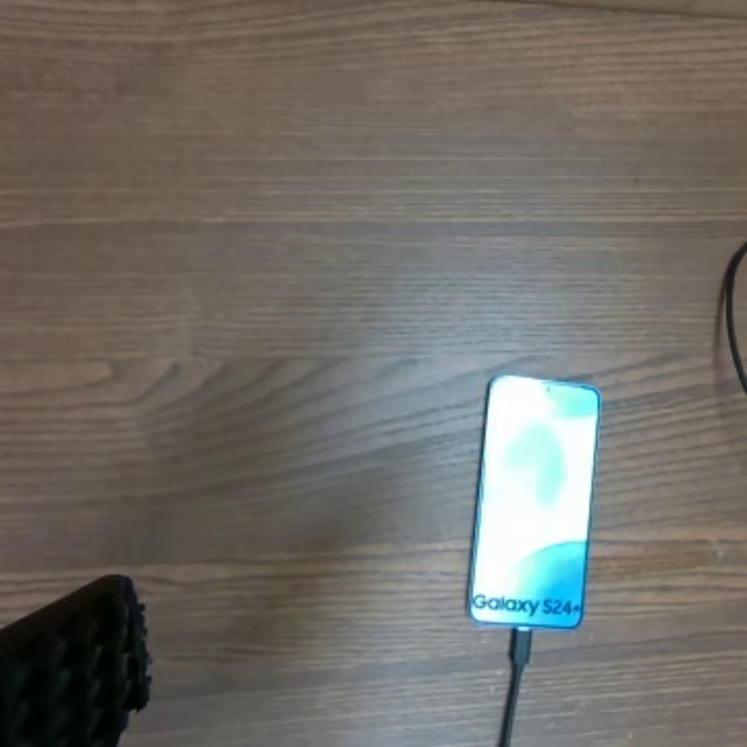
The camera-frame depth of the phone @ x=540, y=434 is 44 centimetres.
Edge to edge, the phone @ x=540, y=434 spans 7 centimetres.
